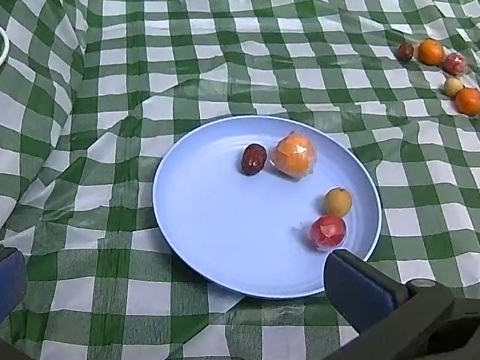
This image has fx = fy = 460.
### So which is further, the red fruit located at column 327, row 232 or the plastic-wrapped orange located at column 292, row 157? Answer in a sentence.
Of the two, the red fruit located at column 327, row 232 and the plastic-wrapped orange located at column 292, row 157, the farther is the plastic-wrapped orange.

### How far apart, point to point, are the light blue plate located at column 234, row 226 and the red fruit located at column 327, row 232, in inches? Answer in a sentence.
The distance separating the light blue plate located at column 234, row 226 and the red fruit located at column 327, row 232 is roughly 3.1 in.

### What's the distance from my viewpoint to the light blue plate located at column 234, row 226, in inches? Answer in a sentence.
Along the camera's viewing axis, the light blue plate located at column 234, row 226 is 15.1 in out.

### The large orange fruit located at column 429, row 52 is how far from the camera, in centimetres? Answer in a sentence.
The camera is separated from the large orange fruit located at column 429, row 52 by 54.8 cm.

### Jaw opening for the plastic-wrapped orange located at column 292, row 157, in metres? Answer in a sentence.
For the plastic-wrapped orange located at column 292, row 157, the width is 0.039 m.

